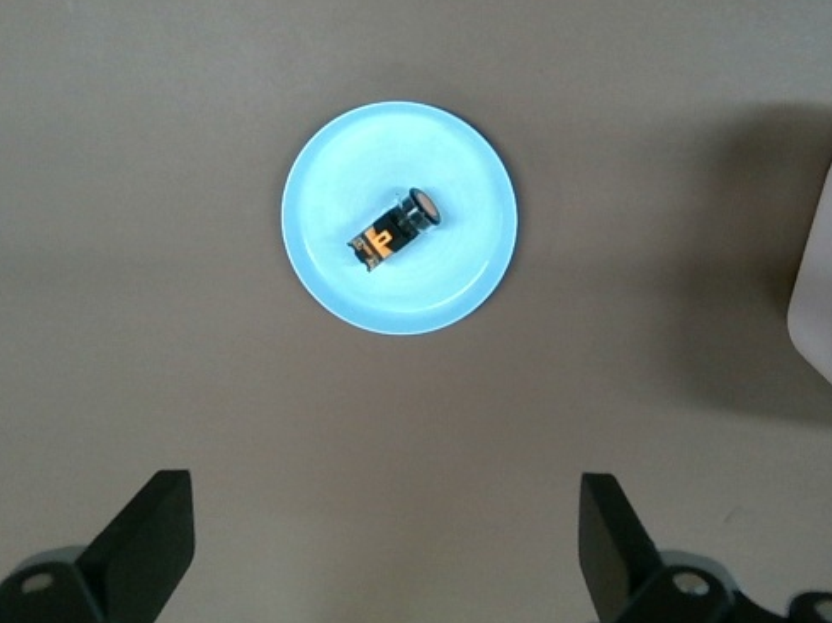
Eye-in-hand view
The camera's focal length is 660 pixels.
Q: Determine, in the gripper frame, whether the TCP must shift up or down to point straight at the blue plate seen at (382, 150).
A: Up.
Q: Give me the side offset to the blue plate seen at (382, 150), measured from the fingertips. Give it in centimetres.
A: Left 2.6 centimetres.
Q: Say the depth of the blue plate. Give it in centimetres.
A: Approximately 51.7 centimetres.
